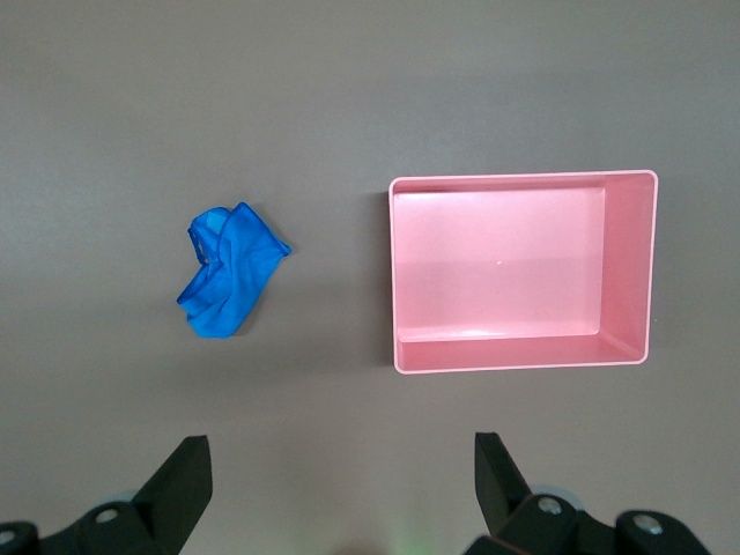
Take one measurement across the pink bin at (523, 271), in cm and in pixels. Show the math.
Actual span ≈ 32.8 cm
Edges: (393, 275), (651, 268)
Span in the image = √((651 - 393)² + (275 - 268)²) = 258 px
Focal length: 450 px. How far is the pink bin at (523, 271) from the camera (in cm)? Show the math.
Distance = focal length · actual span / span in the image = 450 · 32.8 / 258 = 57.2 cm
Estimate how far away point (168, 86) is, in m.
0.595
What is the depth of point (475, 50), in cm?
59.0
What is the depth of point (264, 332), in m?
0.649
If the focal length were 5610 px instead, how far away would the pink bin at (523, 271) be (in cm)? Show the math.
Distance = focal length · actual span / span in the image = 5610 · 32.8 / 258 = 713.2 cm
